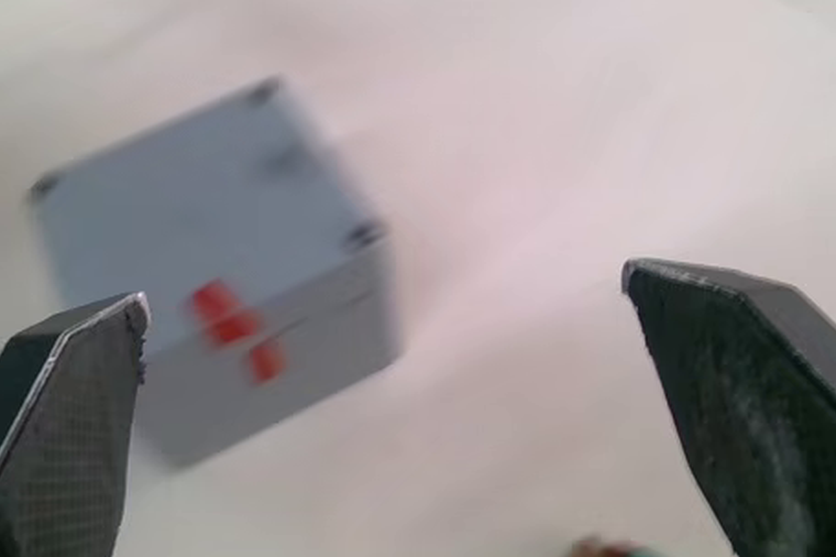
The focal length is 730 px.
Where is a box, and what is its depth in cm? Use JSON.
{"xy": [219, 266], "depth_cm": 17.0}
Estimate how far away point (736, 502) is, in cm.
7.8
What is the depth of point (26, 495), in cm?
6.5
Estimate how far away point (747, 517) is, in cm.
7.6
